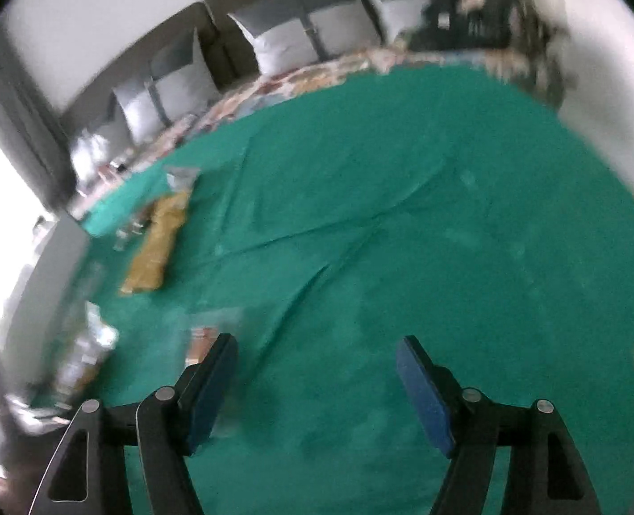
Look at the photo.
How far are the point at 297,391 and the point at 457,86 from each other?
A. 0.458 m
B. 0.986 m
A.
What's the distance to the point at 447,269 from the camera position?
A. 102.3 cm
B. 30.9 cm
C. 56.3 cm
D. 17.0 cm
D.
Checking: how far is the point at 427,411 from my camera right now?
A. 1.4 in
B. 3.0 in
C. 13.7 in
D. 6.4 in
B.
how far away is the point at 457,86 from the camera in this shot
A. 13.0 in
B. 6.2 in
A.
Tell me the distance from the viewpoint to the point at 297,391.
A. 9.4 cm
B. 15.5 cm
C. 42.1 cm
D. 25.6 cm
B.
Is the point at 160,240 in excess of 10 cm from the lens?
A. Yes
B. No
A.
